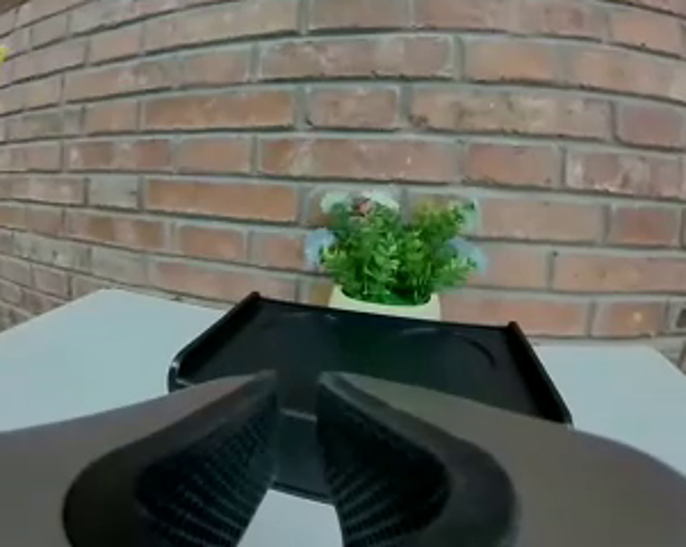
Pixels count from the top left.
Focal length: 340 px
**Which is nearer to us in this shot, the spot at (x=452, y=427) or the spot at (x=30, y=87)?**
The spot at (x=452, y=427)

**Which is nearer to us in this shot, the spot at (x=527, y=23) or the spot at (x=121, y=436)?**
The spot at (x=121, y=436)

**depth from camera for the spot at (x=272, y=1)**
345 mm

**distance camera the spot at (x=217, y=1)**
351 mm

